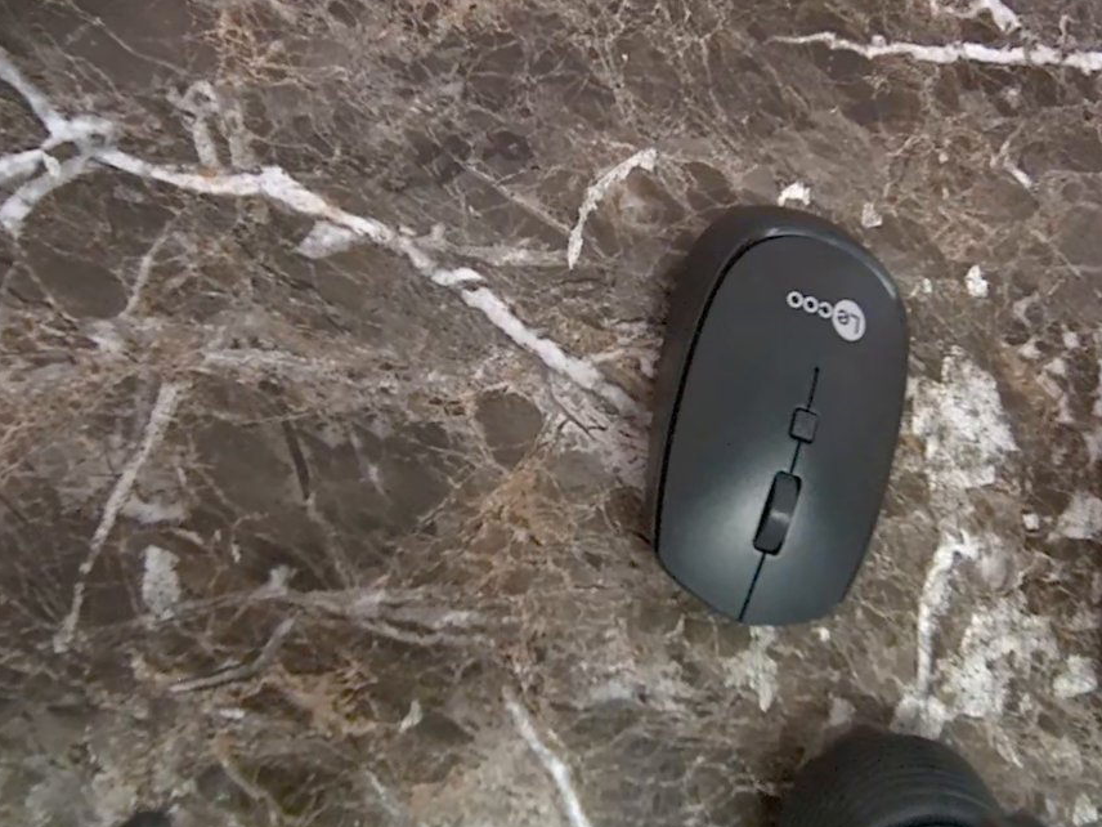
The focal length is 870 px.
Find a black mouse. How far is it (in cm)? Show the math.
Location: (785, 340)
Opposite edges: (744, 622), (808, 216)
Span in the image = √((808 - 744)² + (622 - 216)²) = 411 px
Actual span ≈ 9.1 cm
Distance from the camera = focal length × actual span / span in the image = 870 × 9.1 / 411 = 19.3 cm
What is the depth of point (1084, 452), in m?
0.250
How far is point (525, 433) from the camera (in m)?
0.207
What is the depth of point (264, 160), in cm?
20.6
